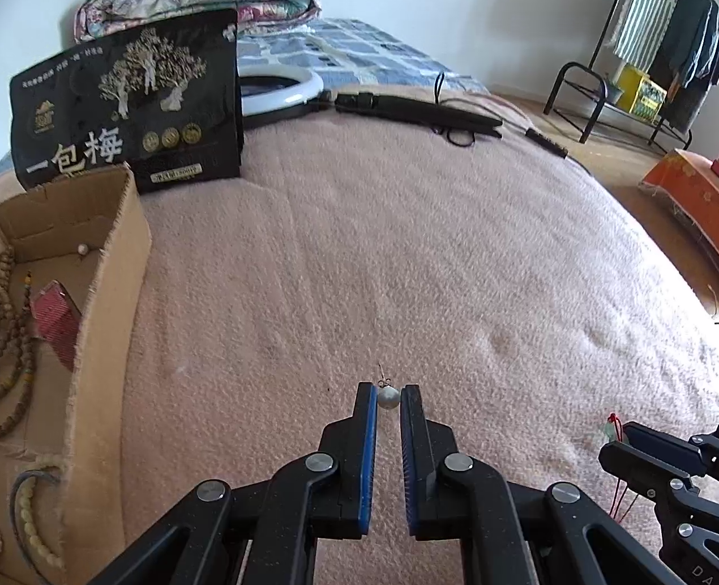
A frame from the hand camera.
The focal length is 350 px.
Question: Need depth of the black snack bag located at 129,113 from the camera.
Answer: Roughly 21.7 centimetres

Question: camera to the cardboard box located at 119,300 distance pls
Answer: Roughly 15.8 centimetres

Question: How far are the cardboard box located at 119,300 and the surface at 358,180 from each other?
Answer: Roughly 21.5 centimetres

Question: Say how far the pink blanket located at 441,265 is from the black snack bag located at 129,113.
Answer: Roughly 28.4 centimetres

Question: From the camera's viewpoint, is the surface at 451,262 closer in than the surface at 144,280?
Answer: No

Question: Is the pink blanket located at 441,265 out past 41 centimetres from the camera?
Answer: No

